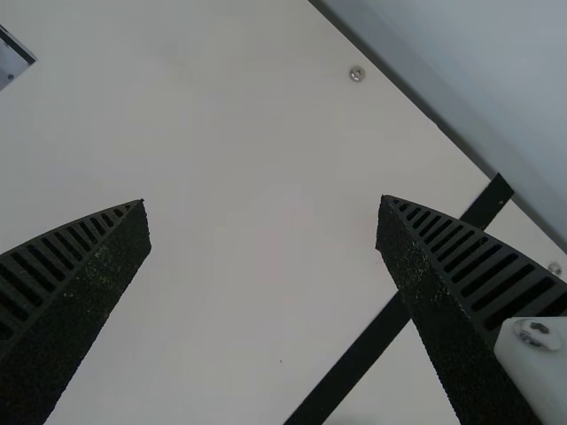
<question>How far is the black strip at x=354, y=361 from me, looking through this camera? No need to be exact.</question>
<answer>12 inches</answer>
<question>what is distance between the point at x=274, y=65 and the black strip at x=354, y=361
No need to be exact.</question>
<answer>10 inches</answer>
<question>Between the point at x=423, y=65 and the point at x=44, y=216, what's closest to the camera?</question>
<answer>the point at x=44, y=216</answer>
